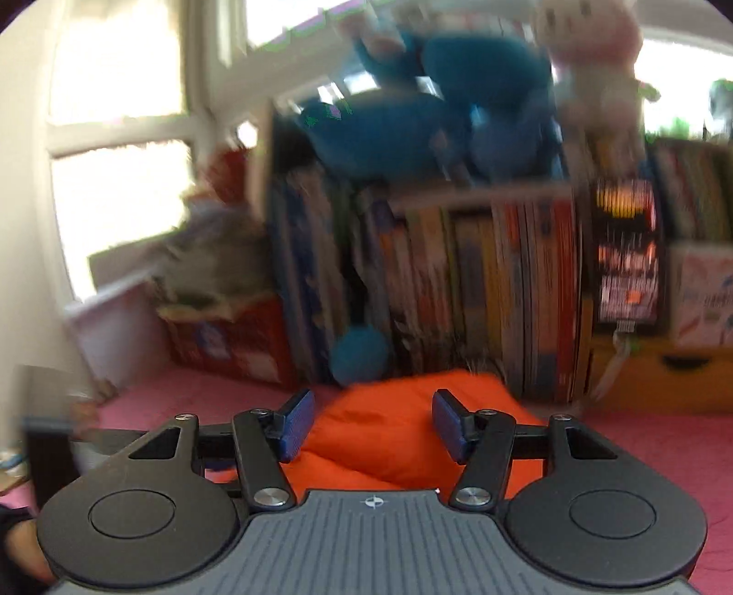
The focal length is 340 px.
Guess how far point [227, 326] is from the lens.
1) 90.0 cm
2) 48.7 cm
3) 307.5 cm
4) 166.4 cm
2
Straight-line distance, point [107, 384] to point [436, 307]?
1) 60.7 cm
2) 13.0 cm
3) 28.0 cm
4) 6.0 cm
1
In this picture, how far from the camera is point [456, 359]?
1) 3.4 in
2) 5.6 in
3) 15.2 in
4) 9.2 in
3
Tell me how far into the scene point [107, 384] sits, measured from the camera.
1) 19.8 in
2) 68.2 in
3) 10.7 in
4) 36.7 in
1
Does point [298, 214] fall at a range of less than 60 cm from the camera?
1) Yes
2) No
1
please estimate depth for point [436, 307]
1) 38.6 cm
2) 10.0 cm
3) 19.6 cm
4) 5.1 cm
1
